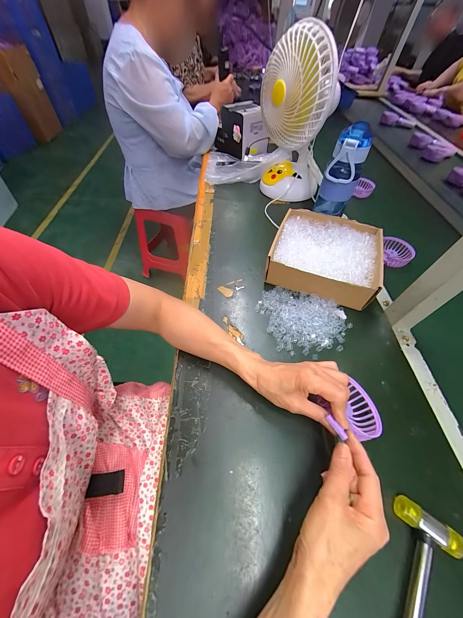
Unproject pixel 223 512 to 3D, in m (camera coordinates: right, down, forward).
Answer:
(-0.009, 0.248, 0.275)

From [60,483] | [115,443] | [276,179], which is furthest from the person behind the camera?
[276,179]

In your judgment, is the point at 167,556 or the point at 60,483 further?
the point at 167,556

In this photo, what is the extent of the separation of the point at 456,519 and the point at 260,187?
789 millimetres

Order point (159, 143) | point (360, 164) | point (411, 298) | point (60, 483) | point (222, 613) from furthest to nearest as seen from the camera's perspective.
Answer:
1. point (159, 143)
2. point (360, 164)
3. point (411, 298)
4. point (222, 613)
5. point (60, 483)

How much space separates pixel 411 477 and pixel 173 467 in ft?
1.039

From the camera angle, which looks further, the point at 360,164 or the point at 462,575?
the point at 360,164

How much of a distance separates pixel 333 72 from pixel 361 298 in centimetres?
46.6

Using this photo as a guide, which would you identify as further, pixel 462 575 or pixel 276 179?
pixel 276 179

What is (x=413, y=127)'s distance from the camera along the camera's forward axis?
3.922 feet

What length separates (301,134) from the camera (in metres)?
0.535

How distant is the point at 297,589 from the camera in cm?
19.3

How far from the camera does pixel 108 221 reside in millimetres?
1786

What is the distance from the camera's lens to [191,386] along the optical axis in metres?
0.359

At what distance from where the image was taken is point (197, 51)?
1.150 metres

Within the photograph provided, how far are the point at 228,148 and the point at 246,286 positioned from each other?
641mm

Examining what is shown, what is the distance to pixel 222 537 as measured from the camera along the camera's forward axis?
0.861 feet

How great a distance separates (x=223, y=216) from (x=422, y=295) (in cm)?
49.1

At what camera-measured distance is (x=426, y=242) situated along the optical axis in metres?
0.819

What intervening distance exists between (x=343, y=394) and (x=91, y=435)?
0.954 feet

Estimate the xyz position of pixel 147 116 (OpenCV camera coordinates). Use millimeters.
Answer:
(-274, -629, 739)

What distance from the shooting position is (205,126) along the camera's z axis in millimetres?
799

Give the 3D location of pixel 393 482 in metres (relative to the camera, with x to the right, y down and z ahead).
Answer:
(0.216, 0.232, 0.303)
